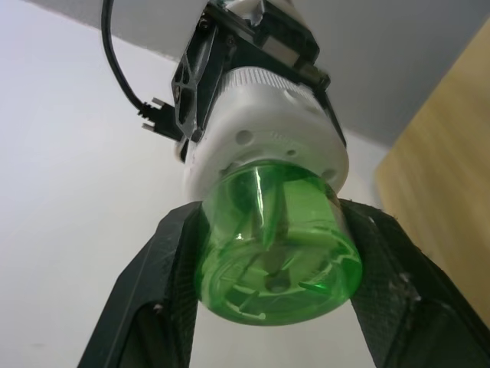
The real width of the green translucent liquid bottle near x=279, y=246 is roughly 0.035 metres.
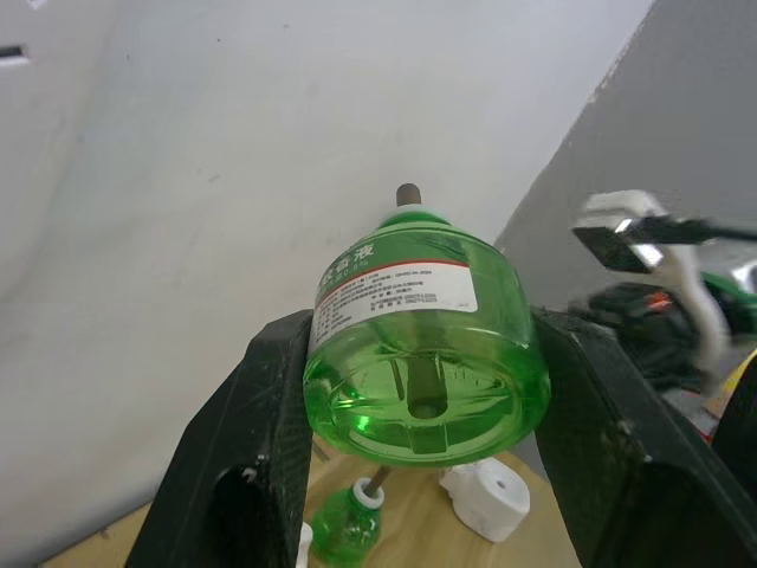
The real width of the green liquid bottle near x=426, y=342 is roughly 0.039 metres.
